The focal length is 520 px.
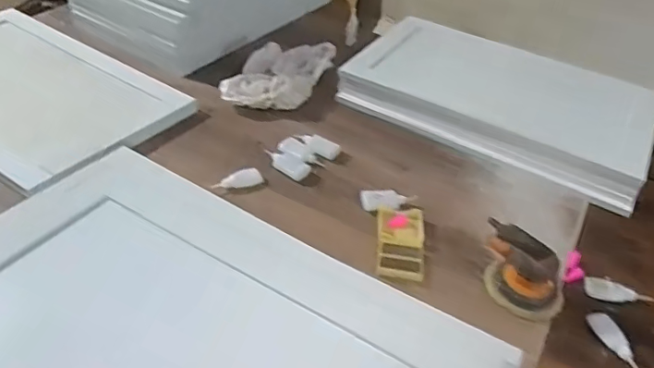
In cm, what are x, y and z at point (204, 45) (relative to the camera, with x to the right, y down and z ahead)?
(-30.8, -34.8, 131.3)

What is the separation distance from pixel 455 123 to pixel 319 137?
0.300 meters

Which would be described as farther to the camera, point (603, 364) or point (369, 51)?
point (369, 51)

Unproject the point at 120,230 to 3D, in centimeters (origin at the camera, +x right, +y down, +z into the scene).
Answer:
(-29.9, 6.8, 75.7)

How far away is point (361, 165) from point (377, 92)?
0.234 meters

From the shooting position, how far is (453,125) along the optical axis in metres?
1.122

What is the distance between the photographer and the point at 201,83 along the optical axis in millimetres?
1383

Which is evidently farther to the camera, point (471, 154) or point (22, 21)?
point (22, 21)

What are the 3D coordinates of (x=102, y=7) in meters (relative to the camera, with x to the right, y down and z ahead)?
(-0.558, -0.438, 1.299)

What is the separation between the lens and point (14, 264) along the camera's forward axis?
64.6cm

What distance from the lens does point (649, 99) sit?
1.119 metres

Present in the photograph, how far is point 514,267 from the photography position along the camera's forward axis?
81.5 cm

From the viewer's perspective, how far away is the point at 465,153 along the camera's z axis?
1082 mm

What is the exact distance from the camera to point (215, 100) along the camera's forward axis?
55.62 inches

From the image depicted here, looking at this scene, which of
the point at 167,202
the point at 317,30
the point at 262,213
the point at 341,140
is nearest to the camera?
the point at 167,202

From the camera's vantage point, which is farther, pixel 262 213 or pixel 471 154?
pixel 471 154

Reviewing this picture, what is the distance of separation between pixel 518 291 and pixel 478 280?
7.1 cm

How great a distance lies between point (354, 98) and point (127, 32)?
59.4cm

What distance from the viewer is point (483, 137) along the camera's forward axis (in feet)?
3.604

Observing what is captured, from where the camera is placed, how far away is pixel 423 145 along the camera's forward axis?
108.6cm

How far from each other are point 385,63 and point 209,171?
493 mm

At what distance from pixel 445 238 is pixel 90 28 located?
108.3cm

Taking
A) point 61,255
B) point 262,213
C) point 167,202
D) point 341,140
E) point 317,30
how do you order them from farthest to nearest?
point 317,30
point 341,140
point 262,213
point 167,202
point 61,255
